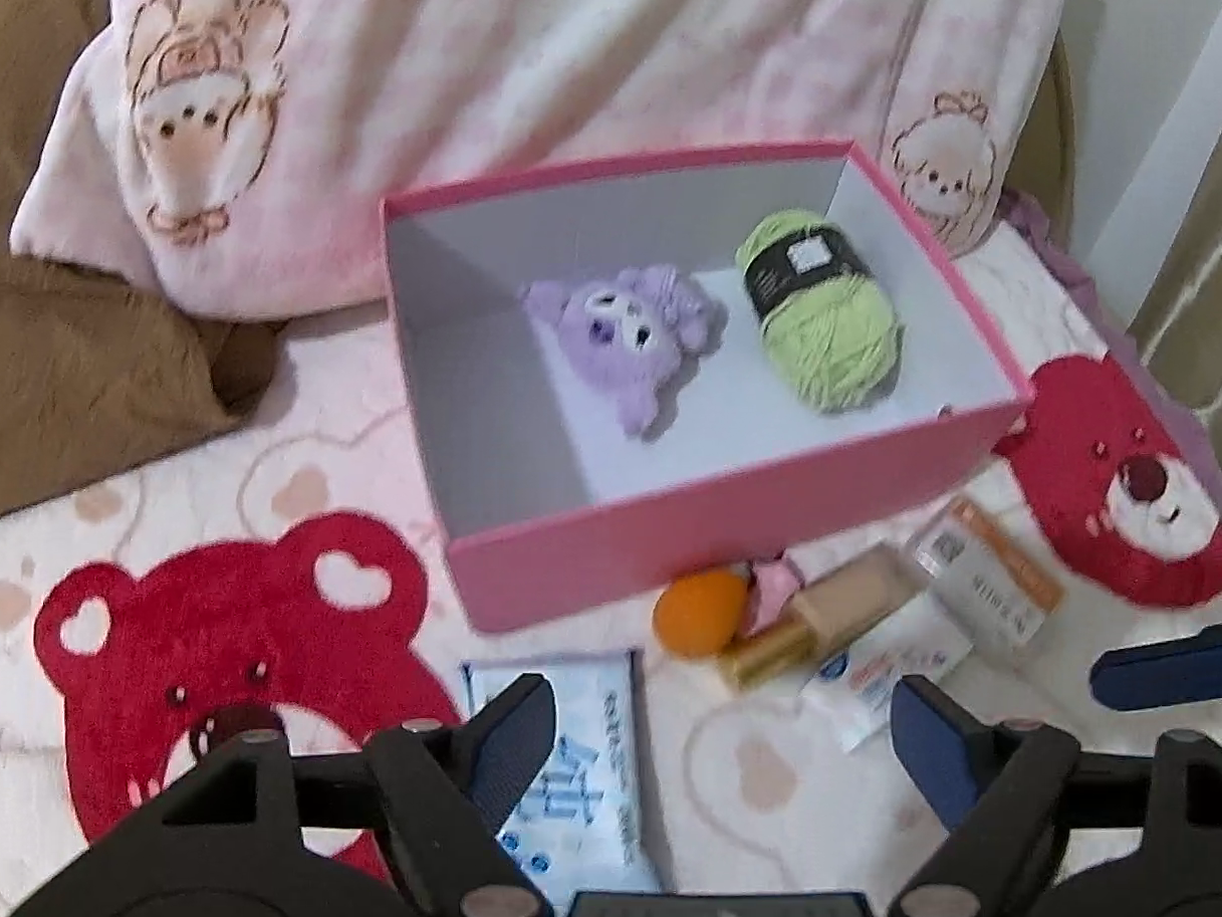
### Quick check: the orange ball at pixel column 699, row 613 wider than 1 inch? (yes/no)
yes

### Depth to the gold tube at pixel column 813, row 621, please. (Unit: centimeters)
36.0 centimeters

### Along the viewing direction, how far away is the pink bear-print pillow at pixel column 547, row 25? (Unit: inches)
12.8 inches

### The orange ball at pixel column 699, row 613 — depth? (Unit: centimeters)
34.8 centimeters

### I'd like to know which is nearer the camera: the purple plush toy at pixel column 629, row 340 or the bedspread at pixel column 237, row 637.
the bedspread

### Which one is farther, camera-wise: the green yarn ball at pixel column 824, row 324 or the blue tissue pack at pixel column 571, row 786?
the green yarn ball

